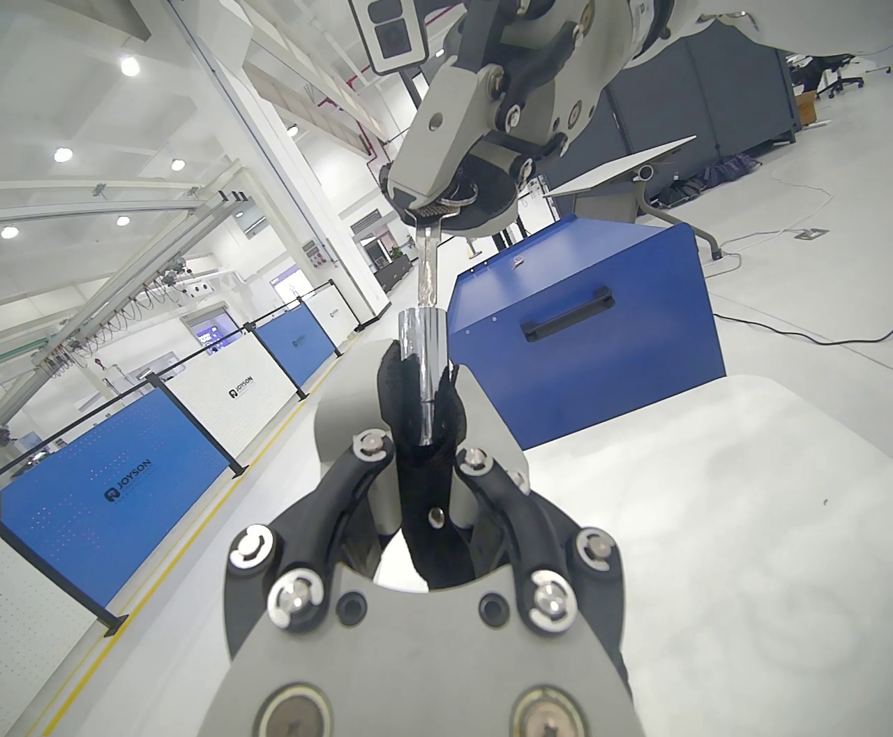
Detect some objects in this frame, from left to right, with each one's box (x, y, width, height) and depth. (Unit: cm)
- blue barrier panel: [0, 389, 227, 215]; 210.4 cm
- white barrier panel: [166, 334, 130, 122]; 349.9 cm
- blue barrier panel: [257, 304, 77, 81]; 478.4 cm
- white barrier panel: [305, 286, 52, 60]; 599.0 cm
- dark gray cabinet: [375, 255, 36, 38]; 789.1 cm
- blue metal cabinet: [448, 216, 277, 233]; 52.4 cm
- dark gray cabinet: [541, 23, 259, 173]; 301.9 cm

